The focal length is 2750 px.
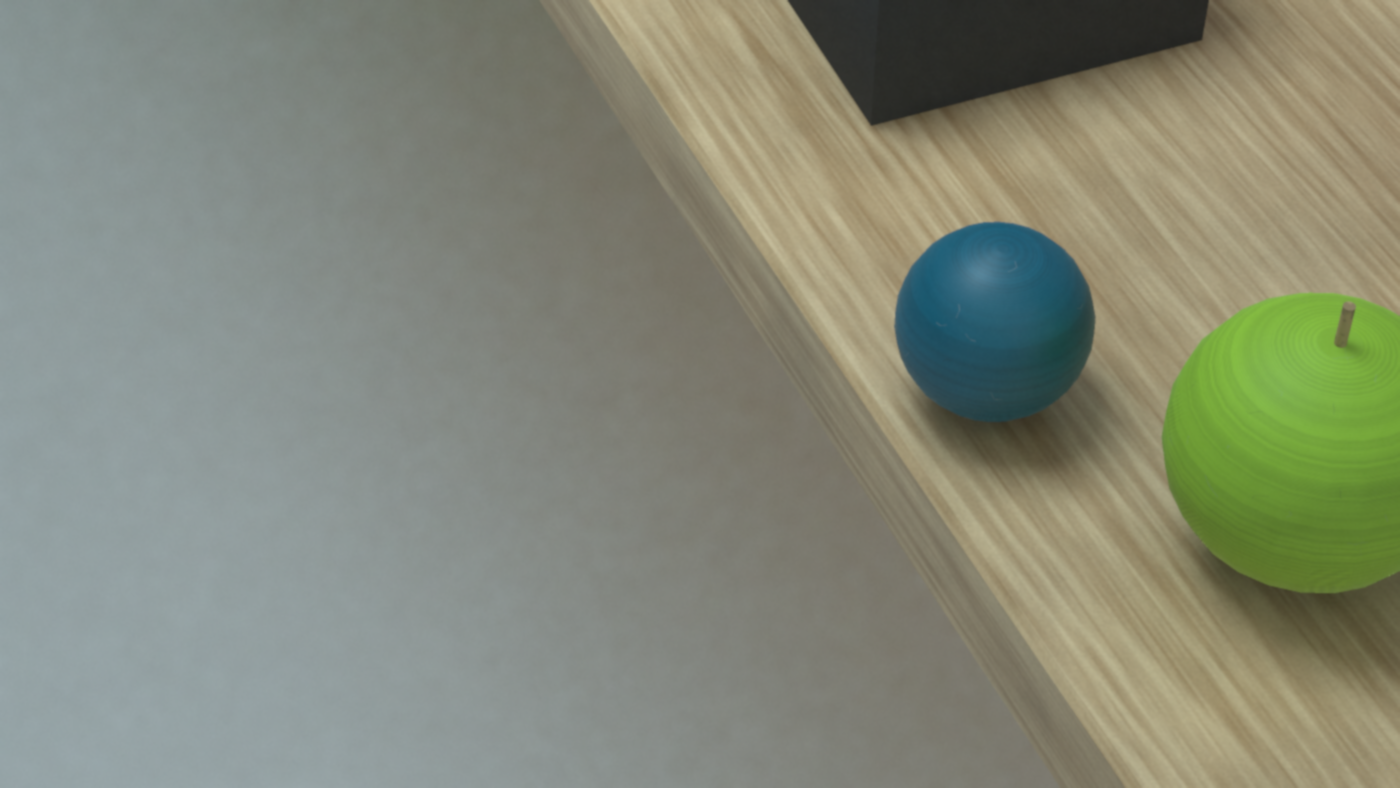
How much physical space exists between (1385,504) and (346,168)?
111.5cm

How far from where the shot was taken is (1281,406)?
0.530 meters

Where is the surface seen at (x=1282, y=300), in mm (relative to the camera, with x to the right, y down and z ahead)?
(117, -19, 551)

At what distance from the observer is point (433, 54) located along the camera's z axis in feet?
5.423

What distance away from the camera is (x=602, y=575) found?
137.1cm

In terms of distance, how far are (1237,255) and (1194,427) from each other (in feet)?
0.341

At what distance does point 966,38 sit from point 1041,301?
109mm

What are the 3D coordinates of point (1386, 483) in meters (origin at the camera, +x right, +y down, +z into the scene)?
(0.132, 0.017, 0.527)

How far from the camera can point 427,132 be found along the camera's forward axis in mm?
1604

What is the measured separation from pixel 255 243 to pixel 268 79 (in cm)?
14.3

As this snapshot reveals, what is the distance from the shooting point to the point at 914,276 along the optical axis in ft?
1.907

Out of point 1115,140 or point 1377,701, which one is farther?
point 1115,140

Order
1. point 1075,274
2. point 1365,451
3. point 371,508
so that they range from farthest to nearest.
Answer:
point 371,508, point 1075,274, point 1365,451

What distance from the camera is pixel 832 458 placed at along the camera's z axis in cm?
142.7

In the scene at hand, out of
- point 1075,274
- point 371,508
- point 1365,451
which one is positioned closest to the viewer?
point 1365,451

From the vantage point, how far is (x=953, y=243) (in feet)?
1.899

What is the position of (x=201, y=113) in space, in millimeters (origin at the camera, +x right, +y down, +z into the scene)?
(-293, -165, 1614)

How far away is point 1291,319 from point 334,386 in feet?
3.183

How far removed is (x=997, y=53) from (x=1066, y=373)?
0.117m

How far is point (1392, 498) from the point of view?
52.8cm

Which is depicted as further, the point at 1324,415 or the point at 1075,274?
the point at 1075,274

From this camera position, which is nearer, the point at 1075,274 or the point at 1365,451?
the point at 1365,451

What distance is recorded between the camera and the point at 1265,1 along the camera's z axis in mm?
700
